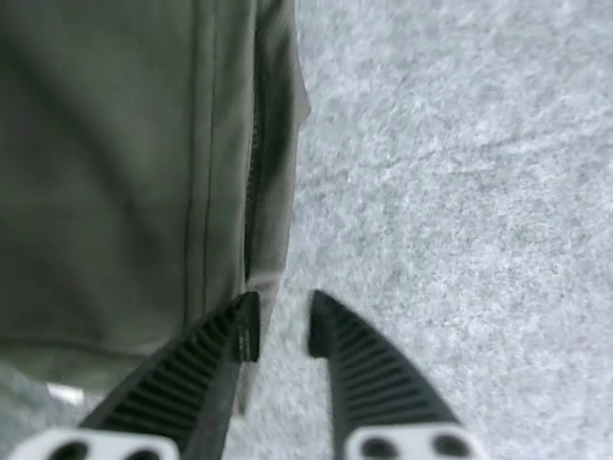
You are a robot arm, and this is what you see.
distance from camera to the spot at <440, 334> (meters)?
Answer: 0.171 m
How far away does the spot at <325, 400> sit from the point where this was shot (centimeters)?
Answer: 17.4 cm
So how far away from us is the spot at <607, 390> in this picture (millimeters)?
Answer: 173 mm
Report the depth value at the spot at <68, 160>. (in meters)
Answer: 0.150 m
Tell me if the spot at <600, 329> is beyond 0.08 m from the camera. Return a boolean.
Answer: true
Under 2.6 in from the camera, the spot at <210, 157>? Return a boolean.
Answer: false
